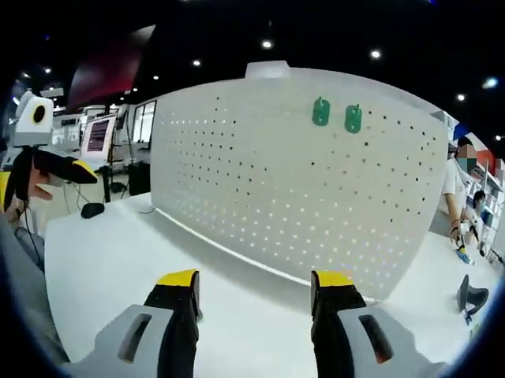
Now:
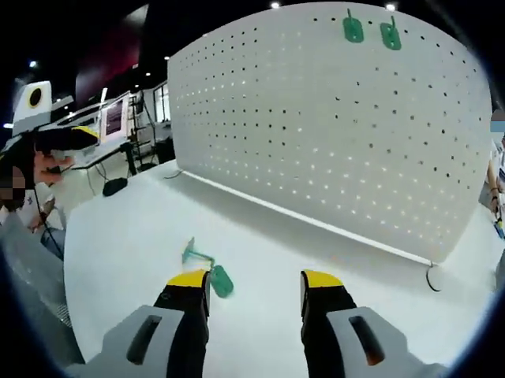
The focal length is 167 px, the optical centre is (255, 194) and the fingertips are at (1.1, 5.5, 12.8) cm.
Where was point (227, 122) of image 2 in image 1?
[203, 169]
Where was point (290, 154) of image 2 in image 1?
[256, 206]
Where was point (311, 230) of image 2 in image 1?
[267, 276]
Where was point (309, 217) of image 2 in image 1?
[266, 265]
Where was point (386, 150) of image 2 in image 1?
[346, 209]
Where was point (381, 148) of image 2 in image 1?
[342, 207]
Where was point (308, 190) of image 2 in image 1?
[276, 237]
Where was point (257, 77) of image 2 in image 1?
[234, 134]
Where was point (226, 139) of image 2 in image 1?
[200, 185]
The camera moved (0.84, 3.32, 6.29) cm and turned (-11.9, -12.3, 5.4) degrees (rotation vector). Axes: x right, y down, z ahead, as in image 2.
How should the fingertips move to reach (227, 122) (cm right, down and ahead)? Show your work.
Match in image 1: (203, 169)
Lens distortion: too large to triangulate
Depth by eye ≈ 29.4 cm
Right of the camera ≈ -5.2 cm
Down from the camera ≈ -13.8 cm
Offset = (right, down, depth) - fingertips = (-5.2, -13.8, 29.4) - (1.1, 5.5, 12.8) = (-6.3, -19.3, 16.6) cm
Between the fingers? no
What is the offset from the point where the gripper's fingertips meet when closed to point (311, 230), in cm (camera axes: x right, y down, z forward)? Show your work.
Match in image 1: (267, 276)
Lens distortion: small
With the camera's turn undone = (267, 276) rotated by (11.9, 12.3, -5.4) degrees = (308, 236)
Shift in y = 236 - 230 = 6 px, too small to triangulate
Depth by eye ≈ 26.0 cm
Right of the camera ≈ 9.2 cm
Down from the camera ≈ 5.9 cm
Offset = (right, down, depth) - fingertips = (9.2, 5.9, 26.0) - (1.1, 5.5, 12.8) = (8.1, 0.4, 13.2) cm
Between the fingers? no
